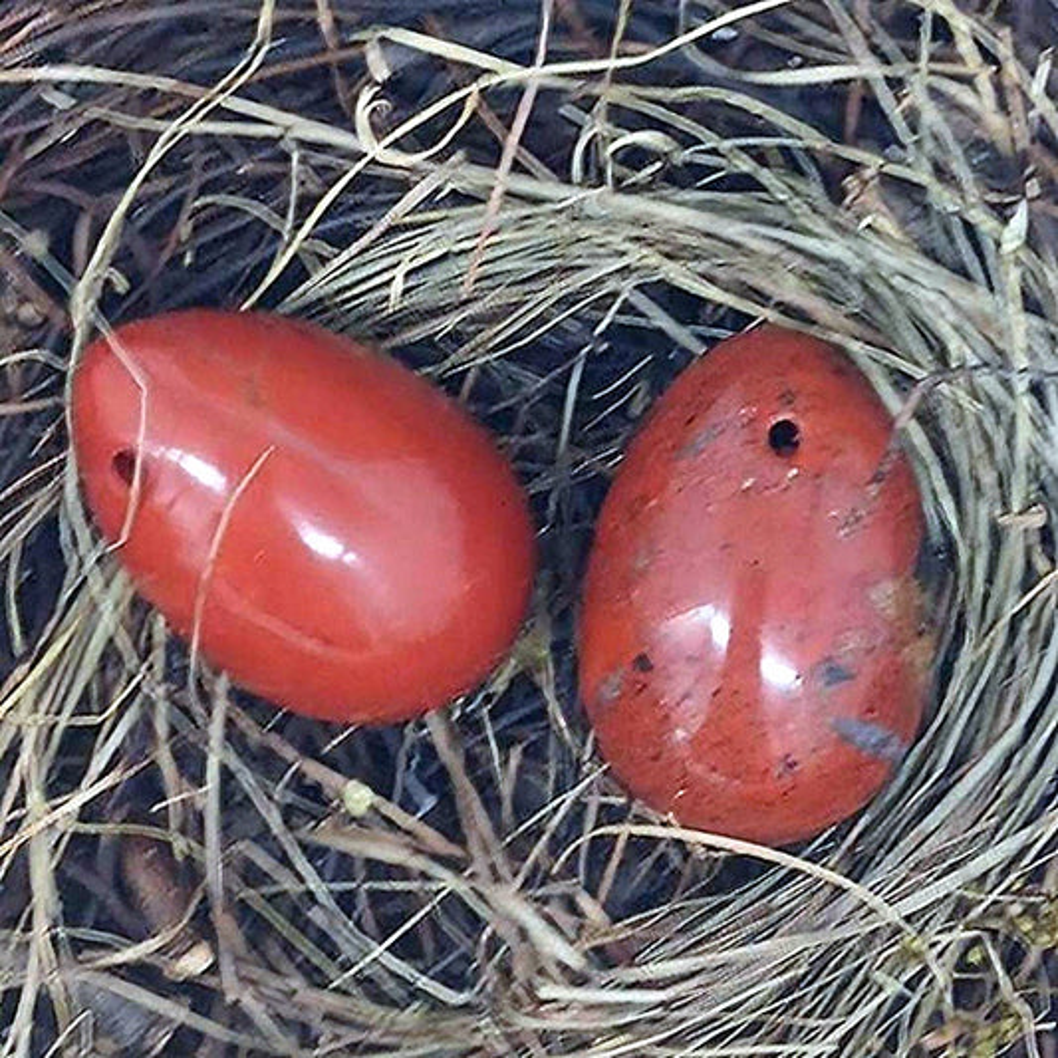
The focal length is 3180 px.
the red stone egg @ (759, 598) breadth: 1.1 inches
the red stone egg @ (759, 598) major axis length: 1.7 inches
the red stone egg @ (759, 598) depth value: 10.2 inches
